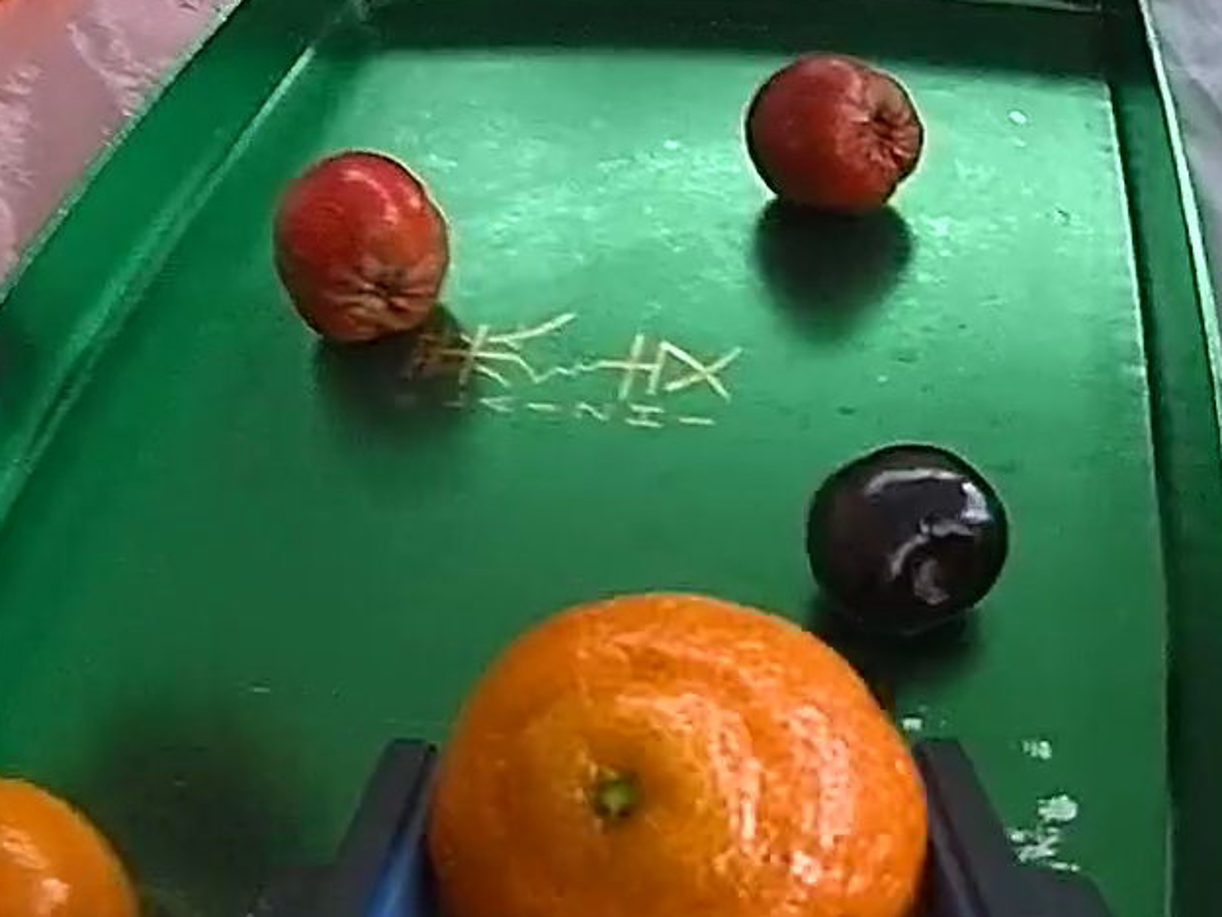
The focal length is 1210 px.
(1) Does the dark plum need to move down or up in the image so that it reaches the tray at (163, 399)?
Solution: up
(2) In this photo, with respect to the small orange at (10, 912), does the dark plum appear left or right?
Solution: right
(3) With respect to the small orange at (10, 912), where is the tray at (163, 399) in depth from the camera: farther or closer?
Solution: farther
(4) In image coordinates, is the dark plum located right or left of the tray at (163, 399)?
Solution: right
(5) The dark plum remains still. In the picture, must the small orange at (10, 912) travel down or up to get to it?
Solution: up
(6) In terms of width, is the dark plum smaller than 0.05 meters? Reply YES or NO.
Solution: YES
